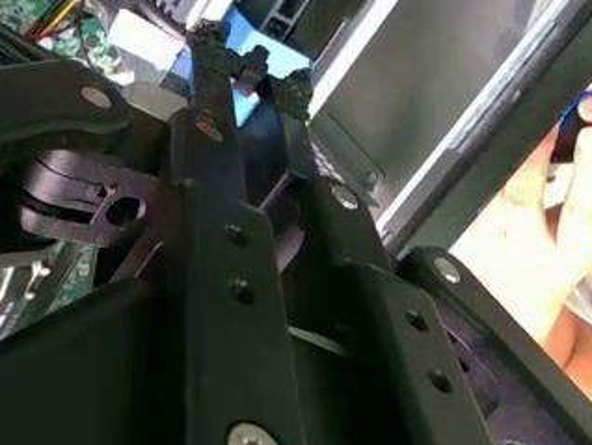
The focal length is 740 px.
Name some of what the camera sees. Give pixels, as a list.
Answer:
- blue plug (276, 56)

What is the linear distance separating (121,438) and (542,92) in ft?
0.592

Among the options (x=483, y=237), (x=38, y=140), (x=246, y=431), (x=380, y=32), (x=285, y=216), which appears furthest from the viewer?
(x=483, y=237)

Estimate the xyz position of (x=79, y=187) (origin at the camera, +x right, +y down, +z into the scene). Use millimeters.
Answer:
(-31, -5, 104)

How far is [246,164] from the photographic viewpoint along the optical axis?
142 millimetres

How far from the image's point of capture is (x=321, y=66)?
205 mm

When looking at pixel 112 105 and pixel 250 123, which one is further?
pixel 250 123

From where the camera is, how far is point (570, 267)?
19.43 inches

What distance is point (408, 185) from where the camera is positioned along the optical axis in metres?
0.231

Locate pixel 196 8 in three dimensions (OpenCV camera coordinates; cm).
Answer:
(-2.6, -5.8, 19.3)

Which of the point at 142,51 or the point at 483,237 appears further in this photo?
the point at 483,237

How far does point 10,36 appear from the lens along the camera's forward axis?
235mm

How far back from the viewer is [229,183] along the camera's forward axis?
0.108 m

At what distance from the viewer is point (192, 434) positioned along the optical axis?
64mm

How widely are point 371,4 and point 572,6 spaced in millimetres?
56

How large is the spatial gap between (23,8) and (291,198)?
0.697ft

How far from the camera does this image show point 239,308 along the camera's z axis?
81mm

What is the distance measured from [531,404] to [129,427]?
0.060 metres
